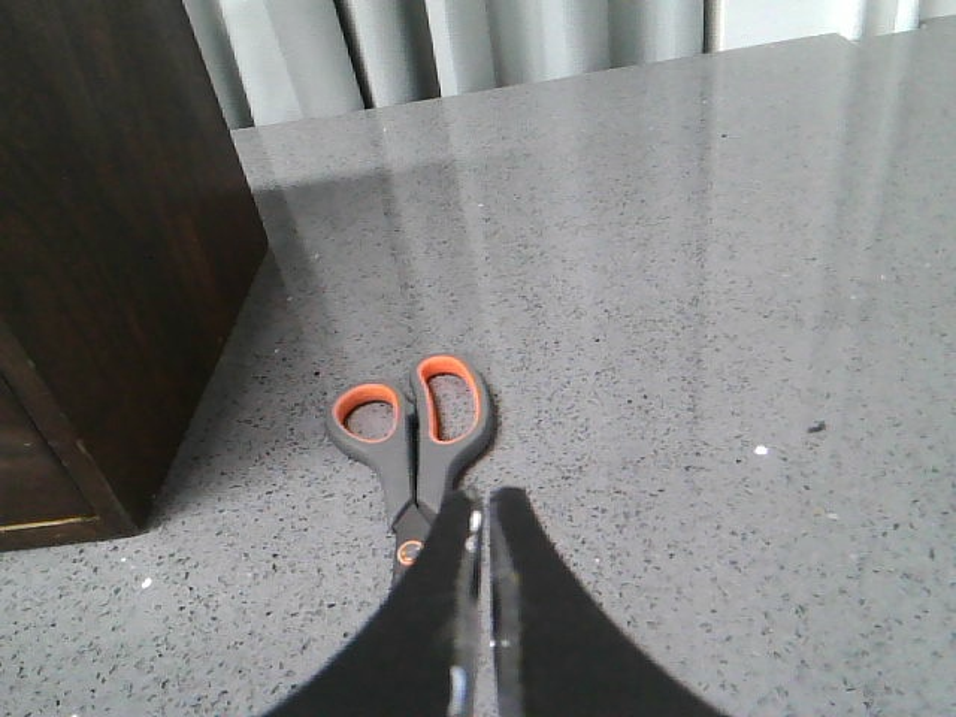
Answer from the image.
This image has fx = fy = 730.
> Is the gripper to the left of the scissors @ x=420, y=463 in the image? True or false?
False.
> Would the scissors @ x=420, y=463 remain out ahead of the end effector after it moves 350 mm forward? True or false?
False.
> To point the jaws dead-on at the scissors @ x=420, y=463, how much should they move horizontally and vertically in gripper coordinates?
25 mm to the left / 86 mm down.
